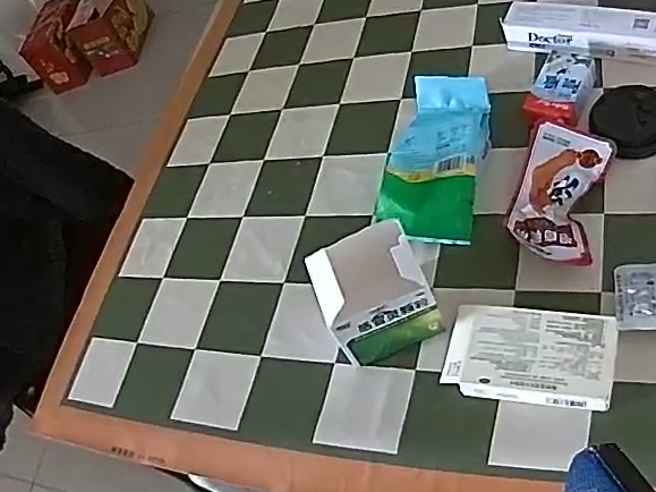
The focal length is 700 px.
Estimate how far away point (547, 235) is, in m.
0.575
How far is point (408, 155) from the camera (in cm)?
65.4
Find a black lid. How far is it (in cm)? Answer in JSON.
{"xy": [632, 119], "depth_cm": 59.3}
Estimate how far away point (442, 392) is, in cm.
54.8
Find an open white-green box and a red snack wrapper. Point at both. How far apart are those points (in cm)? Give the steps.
Open white-green box: at (375, 304), depth ≈ 53.2 cm
Red snack wrapper: at (556, 193), depth ≈ 59.3 cm
Gap in the image plane ≈ 20.0 cm
Depth gap = 59.3 - 53.2 = 6.1 cm
Straight-line distance = √(gap in the image plane² + depth gap²) = √(20.0² + 6.1²) = 20.9 cm
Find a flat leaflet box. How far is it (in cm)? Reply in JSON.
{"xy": [530, 357], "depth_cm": 51.4}
